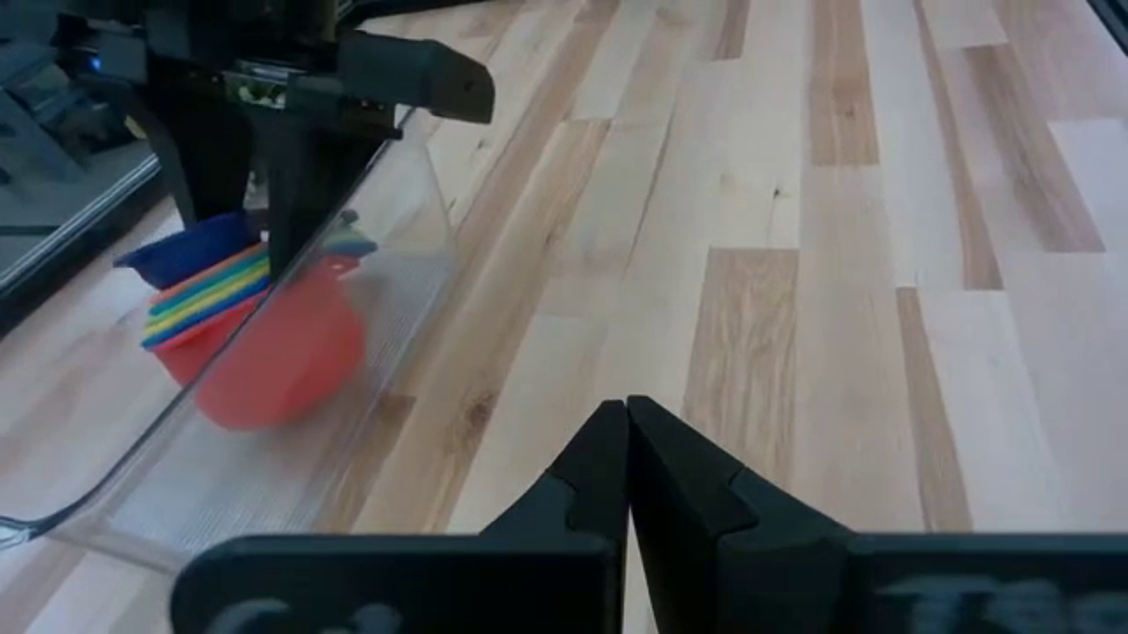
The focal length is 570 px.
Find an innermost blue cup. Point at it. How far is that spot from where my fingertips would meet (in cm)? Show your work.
Where the fingertips would meet: pixel (622, 423), depth ≈ 11.0 cm
Innermost blue cup: pixel (198, 247), depth ≈ 22.8 cm
Forward = object depth − fingertip depth = 22.8 − 11.0 = 11.8 cm
Right of the fingertips ≈ -16.0 cm
Down from the fingertips ≈ -5.0 cm
Straight-line distance = √(forward² + right² + down²) = √(11.8² + (-16.0)² + (-5.0)²) = 20.5 cm
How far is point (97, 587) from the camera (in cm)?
24.9
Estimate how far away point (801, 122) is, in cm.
36.9
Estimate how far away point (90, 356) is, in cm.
36.6
